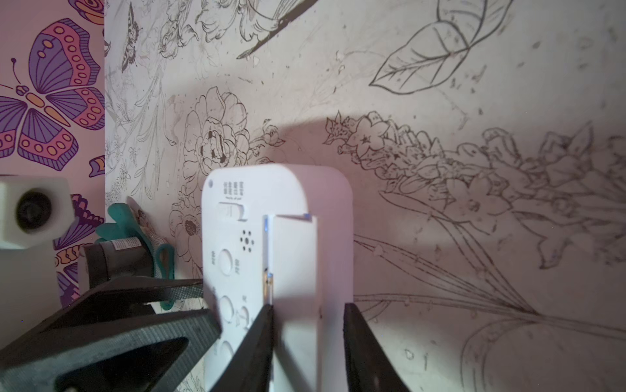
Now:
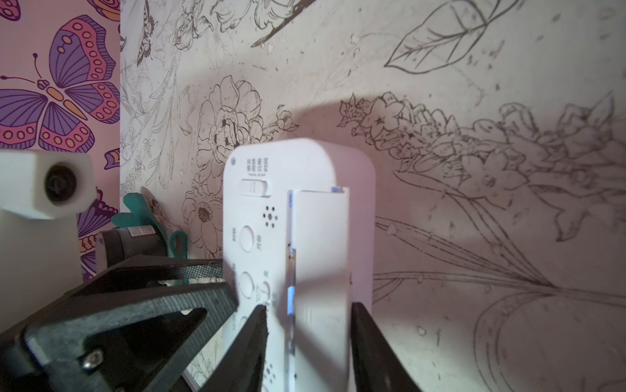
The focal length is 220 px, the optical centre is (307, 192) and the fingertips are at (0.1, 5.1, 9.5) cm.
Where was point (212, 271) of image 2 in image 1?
[197, 292]
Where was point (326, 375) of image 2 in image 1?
out of view
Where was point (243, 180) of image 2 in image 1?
[220, 203]
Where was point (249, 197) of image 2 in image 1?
[227, 220]
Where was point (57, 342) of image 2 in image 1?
[26, 385]
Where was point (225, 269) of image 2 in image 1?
[206, 293]
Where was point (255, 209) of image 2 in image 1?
[232, 233]
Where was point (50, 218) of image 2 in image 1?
[21, 247]
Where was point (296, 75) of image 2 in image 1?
[282, 90]
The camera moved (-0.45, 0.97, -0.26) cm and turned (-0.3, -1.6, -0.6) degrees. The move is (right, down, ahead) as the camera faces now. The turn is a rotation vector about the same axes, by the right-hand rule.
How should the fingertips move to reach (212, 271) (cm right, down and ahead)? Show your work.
Same point in image 1: (197, 292)
Lens distortion: small
Corrected for the turn = (197, 292) rotated by (0.3, 1.6, 0.6) degrees = (204, 288)
Parallax in y = 288 - 271 = 17 px
Pixels from centre = 288 - 192 = 96 px
Depth = (focal length * move down - pixels from centre * move ahead) / parallax = (220 * 0.97 - 96 * (-0.26)) / 17 = (213.4 - (-24.96)) / 17 = 238.36 / 17 = 14.0 cm
Right of the camera ≈ -6.1 cm
Down from the camera ≈ 4.7 cm
From the fingertips = (right, down, depth) - fingertips = (-6.1, 4.7, 14.0) - (0.1, 5.1, 9.5) = (-6.2, -0.4, 4.5) cm
Between the fingers? no
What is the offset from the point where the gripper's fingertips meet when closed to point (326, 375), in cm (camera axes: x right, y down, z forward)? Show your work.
Same point in image 1: out of view, so can't triangulate
Estimated depth ≈ 8.6 cm
Right of the camera ≈ 0.7 cm
Down from the camera ≈ 6.7 cm
From the fingertips = (right, down, depth) - fingertips = (0.7, 6.7, 8.6) - (0.1, 5.1, 9.5) = (0.6, 1.6, -0.9) cm
Between the fingers? maybe
